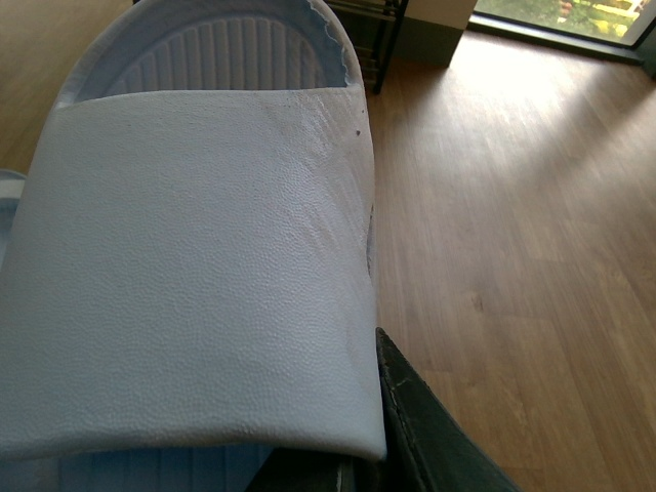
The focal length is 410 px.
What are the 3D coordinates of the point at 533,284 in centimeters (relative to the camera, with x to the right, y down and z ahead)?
(38.8, 6.4, 76.9)

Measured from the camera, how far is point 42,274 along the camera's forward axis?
6.7 cm

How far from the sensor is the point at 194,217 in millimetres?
68

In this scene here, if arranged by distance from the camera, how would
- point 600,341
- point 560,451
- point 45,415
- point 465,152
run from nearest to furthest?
point 45,415, point 560,451, point 600,341, point 465,152

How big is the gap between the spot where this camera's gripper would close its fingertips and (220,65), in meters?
0.078

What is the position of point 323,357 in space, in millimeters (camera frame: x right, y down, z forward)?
(-1, 17, 65)

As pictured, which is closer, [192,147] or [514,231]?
[192,147]

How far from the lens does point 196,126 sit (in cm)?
7.7

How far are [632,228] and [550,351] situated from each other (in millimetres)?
496

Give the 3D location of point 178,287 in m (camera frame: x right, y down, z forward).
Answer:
(-0.023, 0.006, 0.064)

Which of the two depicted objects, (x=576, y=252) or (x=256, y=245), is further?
(x=576, y=252)

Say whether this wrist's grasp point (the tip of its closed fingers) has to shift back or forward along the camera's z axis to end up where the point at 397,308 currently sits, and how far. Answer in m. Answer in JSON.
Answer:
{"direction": "forward", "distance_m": 0.564}

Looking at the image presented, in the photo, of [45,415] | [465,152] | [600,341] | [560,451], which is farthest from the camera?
[465,152]

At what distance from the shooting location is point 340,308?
71mm

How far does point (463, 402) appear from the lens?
59.4cm

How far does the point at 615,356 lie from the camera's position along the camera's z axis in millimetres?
706

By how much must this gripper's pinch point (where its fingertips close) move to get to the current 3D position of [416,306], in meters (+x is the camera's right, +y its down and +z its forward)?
(0.138, 0.071, 0.574)

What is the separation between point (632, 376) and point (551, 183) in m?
0.486

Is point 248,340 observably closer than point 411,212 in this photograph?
Yes

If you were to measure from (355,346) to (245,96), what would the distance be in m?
0.053

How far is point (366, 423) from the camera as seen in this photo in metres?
0.065

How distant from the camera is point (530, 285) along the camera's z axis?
765mm

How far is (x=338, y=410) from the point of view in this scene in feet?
0.210

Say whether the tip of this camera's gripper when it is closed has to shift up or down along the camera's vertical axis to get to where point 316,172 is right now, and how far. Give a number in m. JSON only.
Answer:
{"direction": "up", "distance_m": 0.037}

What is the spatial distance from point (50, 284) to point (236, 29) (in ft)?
0.241

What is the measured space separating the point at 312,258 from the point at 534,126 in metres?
1.289
